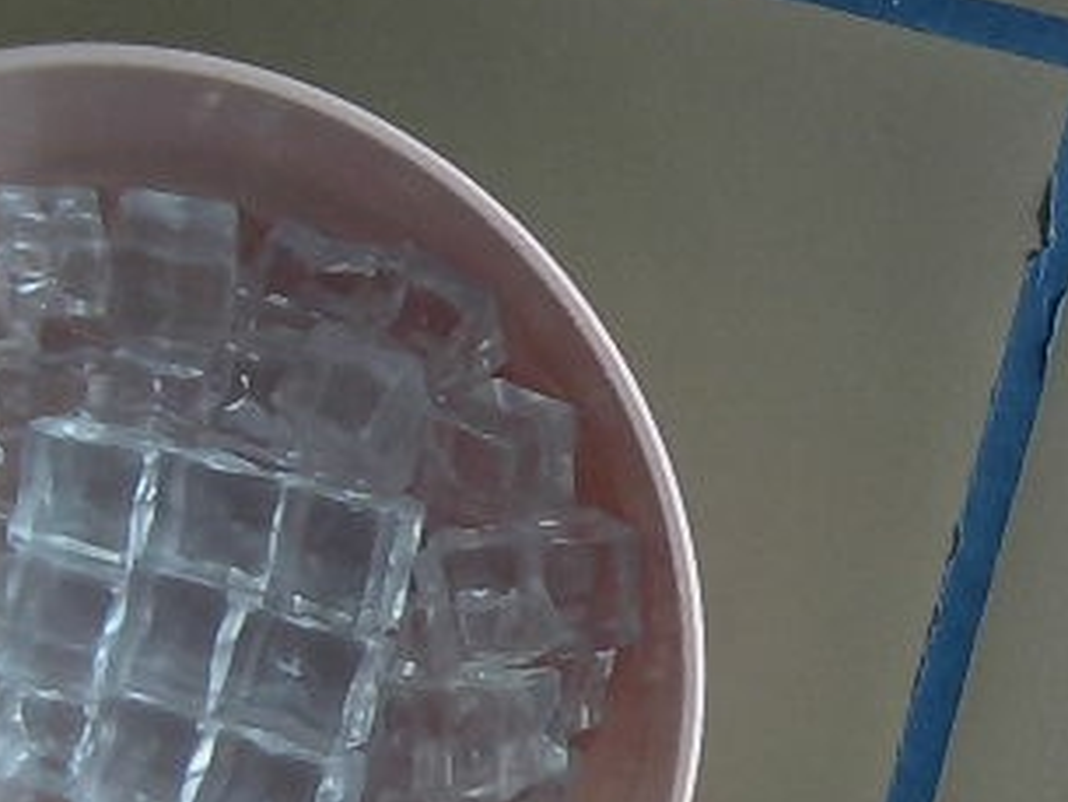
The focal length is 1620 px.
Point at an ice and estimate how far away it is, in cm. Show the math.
Position in the image: (50, 246)
Edges: (49, 187), (49, 316)
Size in pixels = 316 - 187 = 129 px
Actual size: about 2.4 cm
Depth = focal length * actual size / size in pixels = 1620 * 2.4 / 129 = 30.1 cm
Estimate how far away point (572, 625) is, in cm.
30.6
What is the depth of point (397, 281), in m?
0.307
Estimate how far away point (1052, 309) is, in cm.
34.8
